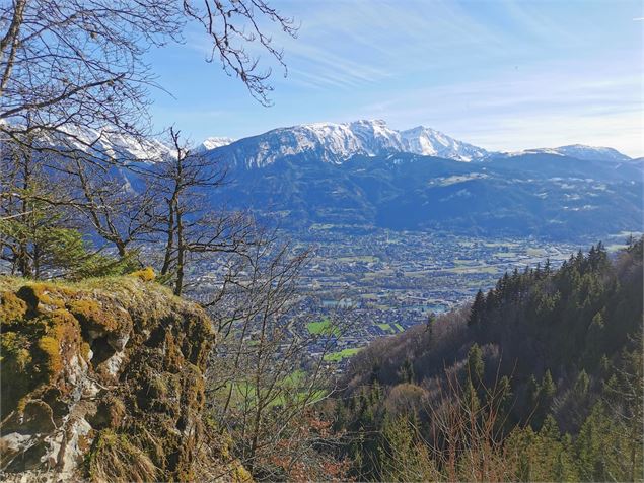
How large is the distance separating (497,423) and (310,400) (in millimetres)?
27934

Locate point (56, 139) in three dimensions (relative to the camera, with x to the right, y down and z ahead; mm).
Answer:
(-2302, -883, 4023)

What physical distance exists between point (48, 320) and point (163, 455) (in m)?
1.53

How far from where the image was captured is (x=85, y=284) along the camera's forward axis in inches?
151

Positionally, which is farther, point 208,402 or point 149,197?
point 149,197

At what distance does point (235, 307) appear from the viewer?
8586 mm

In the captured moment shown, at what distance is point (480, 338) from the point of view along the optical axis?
52.6 m

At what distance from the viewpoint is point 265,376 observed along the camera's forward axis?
6.89m

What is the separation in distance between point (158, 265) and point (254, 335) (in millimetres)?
3282

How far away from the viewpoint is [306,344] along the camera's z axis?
7.11 meters

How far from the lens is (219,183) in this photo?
8.71m

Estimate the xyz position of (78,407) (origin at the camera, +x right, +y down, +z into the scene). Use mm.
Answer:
(-1693, 1153, 3230)

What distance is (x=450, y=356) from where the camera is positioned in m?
50.8

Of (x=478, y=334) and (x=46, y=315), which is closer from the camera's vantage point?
(x=46, y=315)

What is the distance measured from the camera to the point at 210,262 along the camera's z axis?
1198cm

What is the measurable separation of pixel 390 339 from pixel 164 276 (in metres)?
56.5

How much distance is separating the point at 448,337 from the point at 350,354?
12.3m

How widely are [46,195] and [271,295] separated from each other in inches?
140

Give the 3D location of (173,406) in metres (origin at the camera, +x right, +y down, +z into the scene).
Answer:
(-1.28, 1.43, 4.02)

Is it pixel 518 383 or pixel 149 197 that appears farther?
pixel 518 383

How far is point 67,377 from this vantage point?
123 inches

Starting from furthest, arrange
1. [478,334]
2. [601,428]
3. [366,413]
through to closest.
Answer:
[478,334] → [366,413] → [601,428]

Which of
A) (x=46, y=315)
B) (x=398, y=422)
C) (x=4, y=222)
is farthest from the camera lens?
(x=398, y=422)
